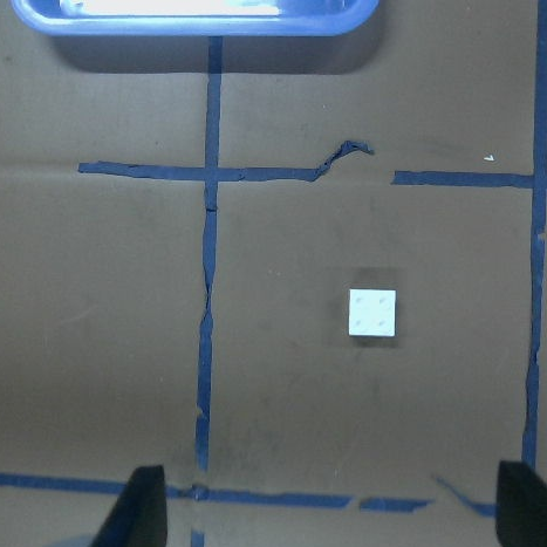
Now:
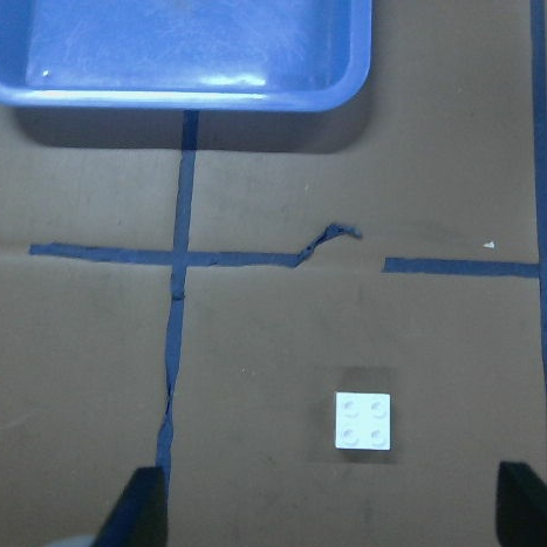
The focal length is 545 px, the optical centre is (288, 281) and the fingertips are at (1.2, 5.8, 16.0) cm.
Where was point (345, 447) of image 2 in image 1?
[356, 334]
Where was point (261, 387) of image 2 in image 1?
[286, 285]
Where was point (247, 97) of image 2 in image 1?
[267, 22]
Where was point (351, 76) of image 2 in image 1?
[365, 0]
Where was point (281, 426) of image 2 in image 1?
[303, 318]
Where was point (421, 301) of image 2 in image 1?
[425, 210]
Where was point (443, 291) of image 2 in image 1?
[445, 200]
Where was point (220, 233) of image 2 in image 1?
[247, 151]
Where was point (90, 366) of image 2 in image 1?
[139, 268]
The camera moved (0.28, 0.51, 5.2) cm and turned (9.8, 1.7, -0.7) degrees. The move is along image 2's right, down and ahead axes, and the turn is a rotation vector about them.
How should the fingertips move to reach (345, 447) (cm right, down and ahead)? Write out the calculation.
Same point in image 1: (356, 334)
Lens distortion: small
Corrected for the turn = (356, 334) rotated by (-9.8, -1.7, 0.7) degrees = (340, 431)
Shift in y = 431 − 447 = -16 px
Pixels from centre = 431 − 281 = 150 px
Depth = (focal length × move down − pixels from centre × move ahead) ÷ shift = (545 × 0.51 − 150 × 5.2) ÷ (-16) = (277.95 − 780) ÷ (-16) = -502.05 ÷ (-16) = 31.4 cm
Right of the camera = (x − centre x) × depth ÷ focal length = (345 − 288) × 31.4 ÷ 545 = 3.3 cm
Down from the camera = (y − centre y) × depth ÷ focal length = (447 − 281) × 31.4 ÷ 545 = 9.6 cm
From the fingertips = (right, down, depth) − fingertips = (3.3, 9.6, 31.4) − (1.2, 5.8, 16.0) = (2.1, 3.8, 15.4) cm
Is that point where the fingertips would close? no
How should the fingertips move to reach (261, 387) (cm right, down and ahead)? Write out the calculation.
Same point in image 1: (286, 285)
Lens distortion: small
Corrected for the turn = (286, 285) rotated by (-9.8, -1.7, 0.7) degrees = (269, 379)
Shift in x = 269 − 261 = 8 px, too small to triangulate
Depth by eye ≈ 34.3 cm
Right of the camera = (x − centre x) × depth ÷ focal length = (261 − 288) × 34.3 ÷ 545 = -1.7 cm
Down from the camera = (y − centre y) × depth ÷ focal length = (387 − 281) × 34.3 ÷ 545 = 6.7 cm
From the fingertips = (right, down, depth) − fingertips = (-1.7, 6.7, 34.3) − (1.2, 5.8, 16.0) = (-2.9, 0.9, 18.3) cm
Is that point where the fingertips would close? no
